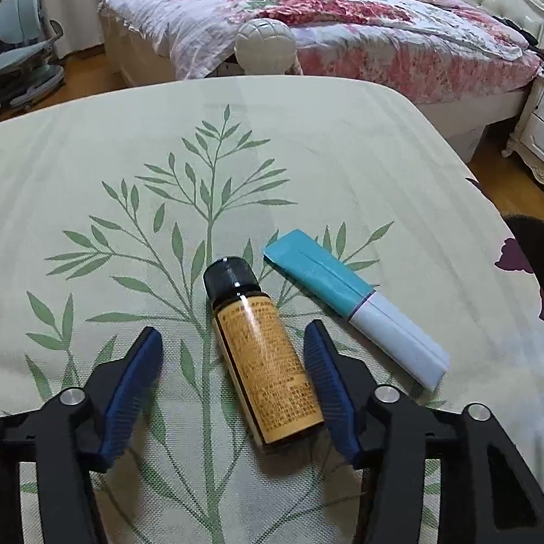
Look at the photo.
Considering only the image's vertical axis, the way the teal-capped white marker at [297, 253] lies from the small brown bottle at [273, 389] is up.
the depth move for the small brown bottle at [273, 389] to reach the teal-capped white marker at [297, 253], relative to the camera, is farther
